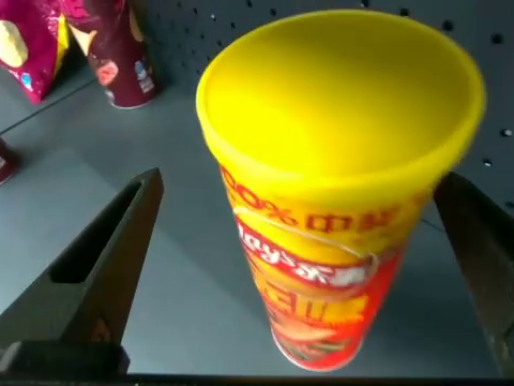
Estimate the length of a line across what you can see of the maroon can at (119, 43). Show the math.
Real size ≈ 6.3 cm
Endpoints: (88, 59), (142, 32)
Size in pixels = √((142 − 88)² + (59 − 32)²) = 60 px
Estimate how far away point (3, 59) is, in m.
0.432
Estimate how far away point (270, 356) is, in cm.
24.9
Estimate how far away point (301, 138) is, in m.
0.076
